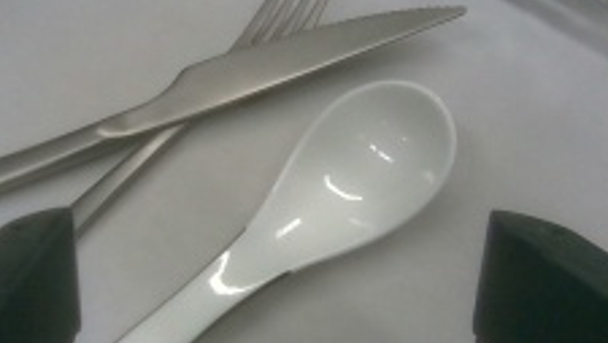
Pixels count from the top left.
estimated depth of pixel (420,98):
0.18 meters
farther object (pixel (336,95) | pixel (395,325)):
pixel (336,95)
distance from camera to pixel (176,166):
0.19 meters
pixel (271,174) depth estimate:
0.19 meters
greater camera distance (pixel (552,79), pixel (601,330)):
pixel (552,79)
